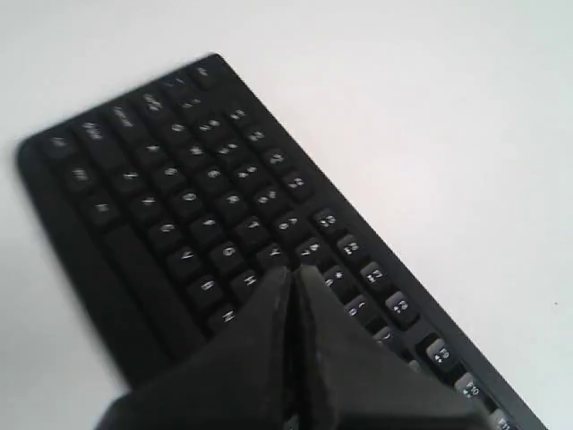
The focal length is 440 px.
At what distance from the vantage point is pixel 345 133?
0.299 metres

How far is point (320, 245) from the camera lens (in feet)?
0.760

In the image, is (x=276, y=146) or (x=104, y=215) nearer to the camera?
(x=104, y=215)

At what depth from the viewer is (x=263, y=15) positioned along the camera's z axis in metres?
0.340

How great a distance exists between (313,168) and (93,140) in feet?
0.409

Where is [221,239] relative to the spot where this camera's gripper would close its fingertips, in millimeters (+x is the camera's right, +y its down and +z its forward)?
(-35, -11, 110)

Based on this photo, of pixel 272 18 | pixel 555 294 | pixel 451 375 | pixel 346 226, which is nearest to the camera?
pixel 451 375

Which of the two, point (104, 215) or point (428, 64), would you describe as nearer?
point (104, 215)

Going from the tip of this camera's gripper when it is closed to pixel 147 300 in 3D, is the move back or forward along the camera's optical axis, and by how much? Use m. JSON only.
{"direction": "forward", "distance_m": 0.091}

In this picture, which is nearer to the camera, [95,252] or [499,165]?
[95,252]

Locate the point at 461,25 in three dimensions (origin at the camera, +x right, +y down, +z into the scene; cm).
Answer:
(14.5, -14.2, 36.9)

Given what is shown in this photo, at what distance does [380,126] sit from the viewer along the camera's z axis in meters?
0.306

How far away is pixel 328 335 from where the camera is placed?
3.10 inches

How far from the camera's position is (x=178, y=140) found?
253 millimetres

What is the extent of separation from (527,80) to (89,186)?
1.069ft

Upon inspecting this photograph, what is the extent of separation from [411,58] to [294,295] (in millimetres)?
291

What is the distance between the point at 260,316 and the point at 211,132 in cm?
18.6

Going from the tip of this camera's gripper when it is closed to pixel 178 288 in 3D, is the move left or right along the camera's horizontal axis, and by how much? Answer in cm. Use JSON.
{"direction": "left", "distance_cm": 5.4}

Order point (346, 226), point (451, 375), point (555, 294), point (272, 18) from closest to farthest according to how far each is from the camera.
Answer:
point (451, 375) → point (346, 226) → point (555, 294) → point (272, 18)

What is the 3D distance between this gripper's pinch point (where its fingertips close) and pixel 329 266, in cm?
10.9

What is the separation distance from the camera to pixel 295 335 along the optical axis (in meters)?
0.101

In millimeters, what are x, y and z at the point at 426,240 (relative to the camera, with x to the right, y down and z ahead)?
(85, 27, 269)

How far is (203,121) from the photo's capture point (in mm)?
261

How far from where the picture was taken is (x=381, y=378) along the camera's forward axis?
0.063 metres

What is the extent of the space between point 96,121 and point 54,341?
120 mm

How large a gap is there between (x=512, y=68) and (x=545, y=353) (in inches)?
8.61

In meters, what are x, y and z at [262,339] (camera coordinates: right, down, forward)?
(-0.004, 0.025, 0.077)
